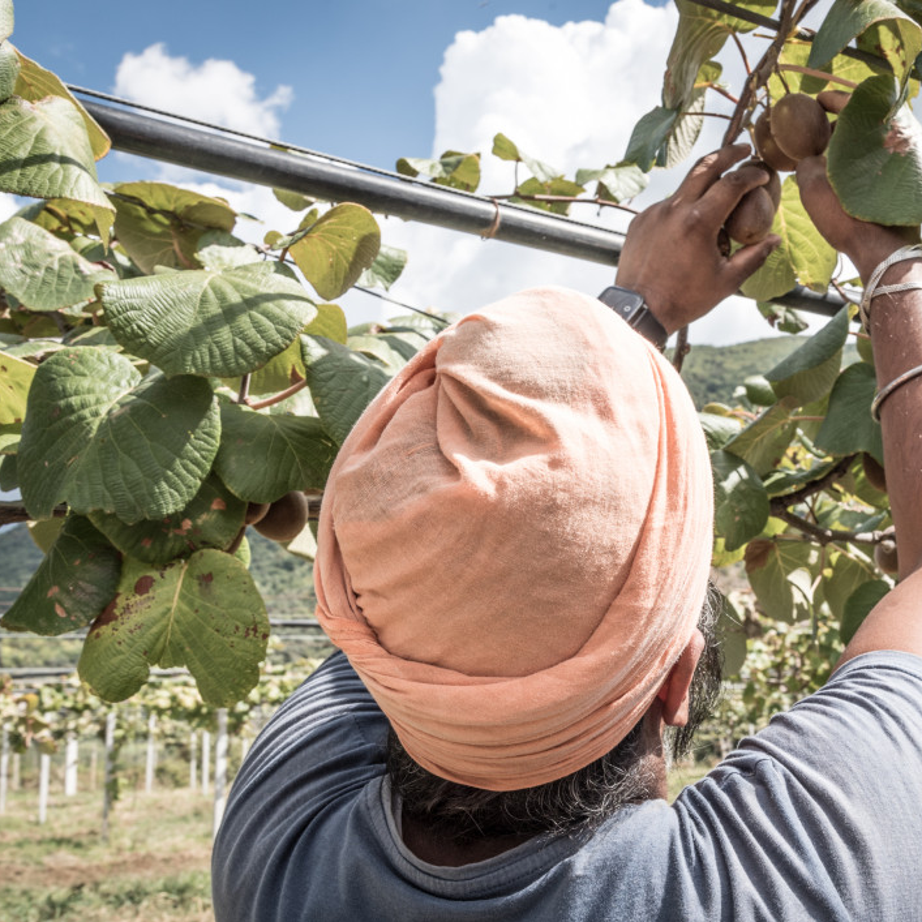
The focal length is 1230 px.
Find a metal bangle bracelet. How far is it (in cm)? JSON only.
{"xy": [917, 374], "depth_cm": 76.9}
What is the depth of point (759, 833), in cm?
62.5
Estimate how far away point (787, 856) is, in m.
0.61
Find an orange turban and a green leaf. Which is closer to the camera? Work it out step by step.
Orange turban: at (517, 540), depth ≈ 62.3 cm
Green leaf: at (209, 317), depth ≈ 83.7 cm
Depths: 62.3 < 83.7
Closer to the camera: orange turban
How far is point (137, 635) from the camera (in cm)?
91.5
